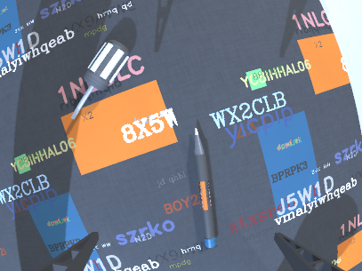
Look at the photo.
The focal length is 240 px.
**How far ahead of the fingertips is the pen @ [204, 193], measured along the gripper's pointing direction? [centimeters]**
Around 7.8 cm to go.

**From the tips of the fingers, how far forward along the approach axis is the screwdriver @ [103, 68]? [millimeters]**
Approximately 68 mm.

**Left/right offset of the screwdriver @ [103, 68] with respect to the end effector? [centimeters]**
From here, 6.2 cm to the left.

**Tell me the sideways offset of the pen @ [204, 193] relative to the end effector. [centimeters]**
Just about 1.8 cm to the right.

